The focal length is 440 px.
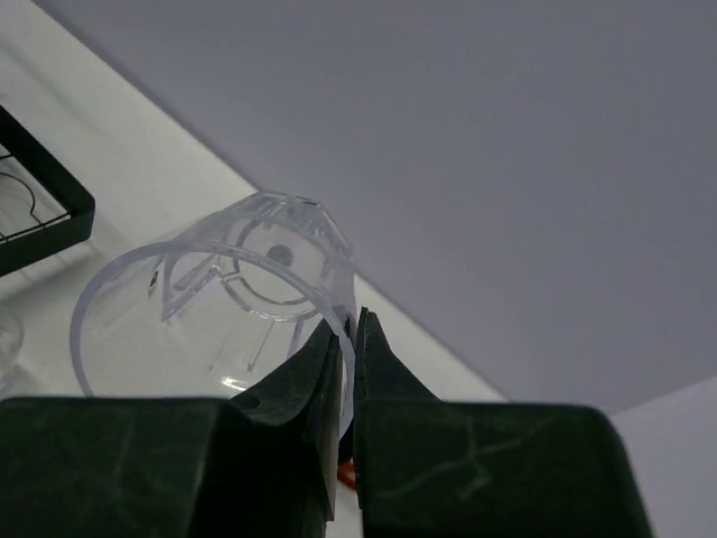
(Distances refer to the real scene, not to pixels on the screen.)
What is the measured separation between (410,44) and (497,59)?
96 millimetres

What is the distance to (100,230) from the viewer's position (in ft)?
1.64

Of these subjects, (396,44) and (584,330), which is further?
(584,330)

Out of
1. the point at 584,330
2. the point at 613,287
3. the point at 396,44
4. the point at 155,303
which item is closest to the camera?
the point at 155,303

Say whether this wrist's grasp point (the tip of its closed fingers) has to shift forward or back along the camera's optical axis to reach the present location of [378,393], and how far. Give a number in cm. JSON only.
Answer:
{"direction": "back", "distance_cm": 6.8}

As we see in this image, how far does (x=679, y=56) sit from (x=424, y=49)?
238mm

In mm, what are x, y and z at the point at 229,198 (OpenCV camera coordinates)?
(-197, -96, 625)

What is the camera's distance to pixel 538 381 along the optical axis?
26.41 inches

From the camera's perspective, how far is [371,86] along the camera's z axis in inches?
20.51

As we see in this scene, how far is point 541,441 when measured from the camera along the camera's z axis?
33 millimetres

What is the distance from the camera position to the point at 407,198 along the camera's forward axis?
58.6 centimetres

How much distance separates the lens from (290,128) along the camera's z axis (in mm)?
597

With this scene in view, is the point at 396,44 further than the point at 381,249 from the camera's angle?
No

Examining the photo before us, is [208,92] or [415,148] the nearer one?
[415,148]

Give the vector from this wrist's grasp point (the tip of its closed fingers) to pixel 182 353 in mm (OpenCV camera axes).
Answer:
(-65, 15, 17)

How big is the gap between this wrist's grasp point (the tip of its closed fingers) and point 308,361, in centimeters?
5.1

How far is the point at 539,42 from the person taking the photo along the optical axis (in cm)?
42.8

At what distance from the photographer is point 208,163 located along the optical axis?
64.5cm

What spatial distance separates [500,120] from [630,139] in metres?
0.13

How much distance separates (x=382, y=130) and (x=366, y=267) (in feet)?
0.71

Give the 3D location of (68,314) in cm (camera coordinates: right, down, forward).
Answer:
(-29.7, 4.8, 43.3)

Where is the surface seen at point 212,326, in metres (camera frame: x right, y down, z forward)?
(-0.063, 0.024, 0.179)

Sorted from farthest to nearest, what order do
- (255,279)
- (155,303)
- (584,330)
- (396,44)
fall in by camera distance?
(584,330) → (396,44) → (255,279) → (155,303)

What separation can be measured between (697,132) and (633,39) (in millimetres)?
109

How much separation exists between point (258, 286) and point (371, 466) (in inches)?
6.69

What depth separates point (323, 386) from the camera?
0.09m

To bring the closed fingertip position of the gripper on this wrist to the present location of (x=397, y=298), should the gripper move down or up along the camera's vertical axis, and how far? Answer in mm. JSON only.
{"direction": "down", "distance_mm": 31}
